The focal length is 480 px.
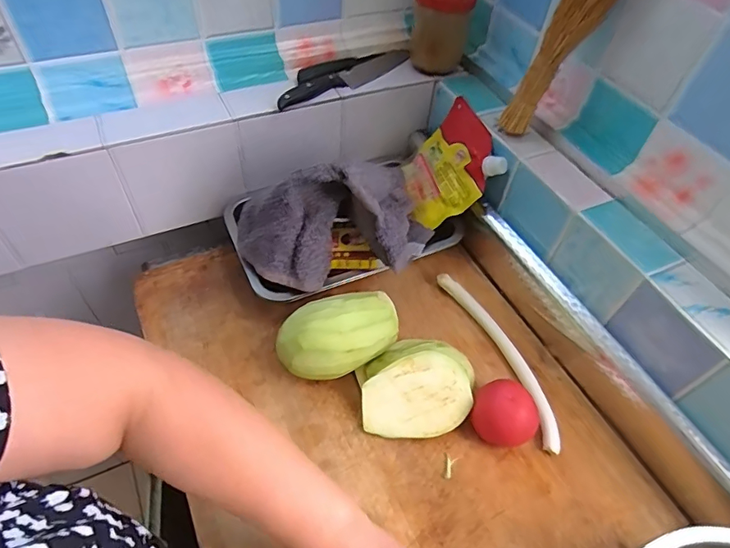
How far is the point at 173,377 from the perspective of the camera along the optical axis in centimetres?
32.5

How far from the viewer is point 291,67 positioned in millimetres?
651

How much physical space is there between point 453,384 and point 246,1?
1.721 ft

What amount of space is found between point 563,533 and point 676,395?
0.177m

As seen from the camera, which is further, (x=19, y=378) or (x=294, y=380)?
(x=294, y=380)

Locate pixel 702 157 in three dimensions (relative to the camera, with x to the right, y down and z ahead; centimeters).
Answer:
(33.8, -11.7, 47.7)

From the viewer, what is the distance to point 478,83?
0.685 meters

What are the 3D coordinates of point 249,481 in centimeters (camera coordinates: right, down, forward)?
(-8.2, 14.7, 33.7)

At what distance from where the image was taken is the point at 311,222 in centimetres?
54.5

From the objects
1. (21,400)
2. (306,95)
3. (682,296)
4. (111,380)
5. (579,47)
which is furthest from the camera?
(306,95)

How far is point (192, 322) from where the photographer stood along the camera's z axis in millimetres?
592

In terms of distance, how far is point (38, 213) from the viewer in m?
0.565

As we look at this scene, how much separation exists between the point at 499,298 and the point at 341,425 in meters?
0.282

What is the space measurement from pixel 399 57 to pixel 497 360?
0.453 metres

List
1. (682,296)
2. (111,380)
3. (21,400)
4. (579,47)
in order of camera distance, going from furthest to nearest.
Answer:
(579,47), (682,296), (111,380), (21,400)

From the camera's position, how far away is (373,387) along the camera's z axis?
20.27 inches

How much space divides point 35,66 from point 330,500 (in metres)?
0.572

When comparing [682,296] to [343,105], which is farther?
[343,105]

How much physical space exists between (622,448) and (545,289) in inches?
7.55

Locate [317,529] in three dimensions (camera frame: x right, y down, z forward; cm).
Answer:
(-3.6, 19.2, 35.7)

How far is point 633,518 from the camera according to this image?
18.59 inches

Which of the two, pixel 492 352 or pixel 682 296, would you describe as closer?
pixel 682 296

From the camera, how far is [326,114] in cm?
63.2
